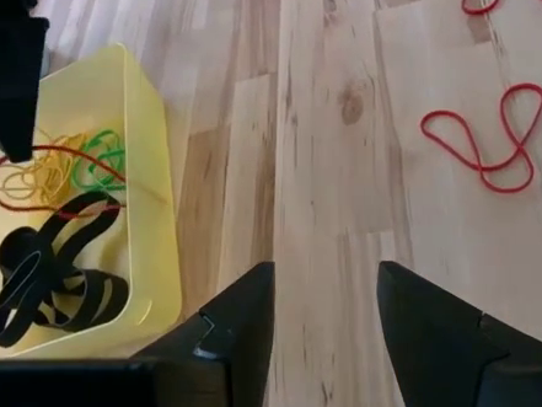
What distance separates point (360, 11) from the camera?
361 millimetres

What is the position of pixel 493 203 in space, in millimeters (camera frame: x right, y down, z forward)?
(144, 0, 247)

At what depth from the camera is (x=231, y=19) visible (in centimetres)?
42.8

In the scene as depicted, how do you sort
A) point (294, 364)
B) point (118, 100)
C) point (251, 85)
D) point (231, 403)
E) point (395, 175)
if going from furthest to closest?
1. point (118, 100)
2. point (251, 85)
3. point (395, 175)
4. point (294, 364)
5. point (231, 403)

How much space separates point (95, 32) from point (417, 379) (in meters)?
0.57

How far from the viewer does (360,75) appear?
0.33m

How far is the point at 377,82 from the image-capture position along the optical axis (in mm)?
321

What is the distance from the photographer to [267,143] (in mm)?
340

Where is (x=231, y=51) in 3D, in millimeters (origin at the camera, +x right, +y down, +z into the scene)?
(-39, -153, 406)

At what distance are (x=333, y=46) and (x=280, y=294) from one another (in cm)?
22.4

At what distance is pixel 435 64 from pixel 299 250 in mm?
181

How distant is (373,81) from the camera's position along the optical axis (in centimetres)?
32.3

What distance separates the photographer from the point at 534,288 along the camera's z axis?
0.717 feet

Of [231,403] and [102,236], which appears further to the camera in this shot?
[102,236]

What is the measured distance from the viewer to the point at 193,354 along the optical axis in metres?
0.06

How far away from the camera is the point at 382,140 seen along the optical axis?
298 mm

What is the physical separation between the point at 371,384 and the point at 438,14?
294 millimetres

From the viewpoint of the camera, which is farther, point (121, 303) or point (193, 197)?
point (193, 197)

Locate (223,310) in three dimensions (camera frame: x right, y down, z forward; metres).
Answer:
(-0.009, 0.020, 0.075)

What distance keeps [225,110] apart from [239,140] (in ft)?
0.13

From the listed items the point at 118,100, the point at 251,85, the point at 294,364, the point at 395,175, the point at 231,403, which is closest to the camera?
the point at 231,403

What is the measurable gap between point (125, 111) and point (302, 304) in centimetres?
20.1

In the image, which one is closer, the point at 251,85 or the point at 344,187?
the point at 344,187
